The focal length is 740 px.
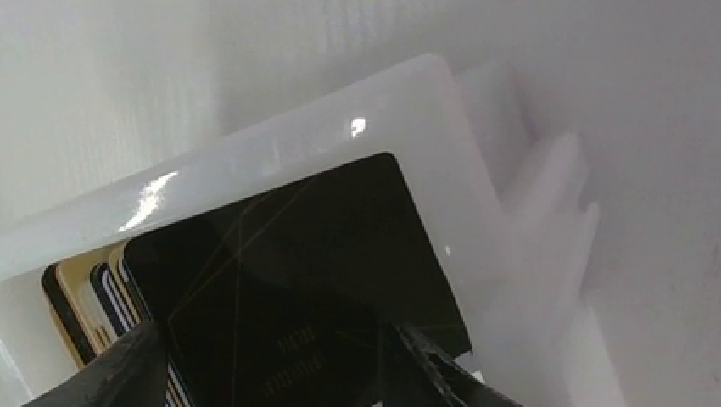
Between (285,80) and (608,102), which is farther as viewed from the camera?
(285,80)

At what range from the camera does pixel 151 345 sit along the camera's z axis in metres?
0.126

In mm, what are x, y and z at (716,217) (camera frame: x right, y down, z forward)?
(76, 4, 168)

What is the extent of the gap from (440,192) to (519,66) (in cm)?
6.8

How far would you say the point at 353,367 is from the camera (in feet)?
0.478

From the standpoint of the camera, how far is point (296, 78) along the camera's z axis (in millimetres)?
193

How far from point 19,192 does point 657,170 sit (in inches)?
7.79

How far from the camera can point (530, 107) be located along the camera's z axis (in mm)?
174

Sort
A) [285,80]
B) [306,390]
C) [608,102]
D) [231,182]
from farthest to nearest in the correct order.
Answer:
[285,80] > [608,102] > [306,390] > [231,182]

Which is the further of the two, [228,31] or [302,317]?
[228,31]

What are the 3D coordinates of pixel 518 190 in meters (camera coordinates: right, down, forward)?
(0.033, -0.002, 0.163)

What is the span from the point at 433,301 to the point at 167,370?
5.4 centimetres

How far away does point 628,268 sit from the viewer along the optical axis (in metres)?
0.178

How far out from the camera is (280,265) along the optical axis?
0.141 meters

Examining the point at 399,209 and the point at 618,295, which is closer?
the point at 399,209

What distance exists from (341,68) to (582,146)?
0.060 m

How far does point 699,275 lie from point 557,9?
0.068 metres

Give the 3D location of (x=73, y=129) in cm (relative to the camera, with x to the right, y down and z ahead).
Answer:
(-9.1, -2.3, 22.6)

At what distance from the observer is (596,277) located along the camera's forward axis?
18.2 centimetres

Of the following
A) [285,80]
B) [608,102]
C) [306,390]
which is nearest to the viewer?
[306,390]

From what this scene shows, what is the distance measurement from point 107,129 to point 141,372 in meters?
0.124

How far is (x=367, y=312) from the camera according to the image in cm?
14.4

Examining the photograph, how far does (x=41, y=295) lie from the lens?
0.153 meters
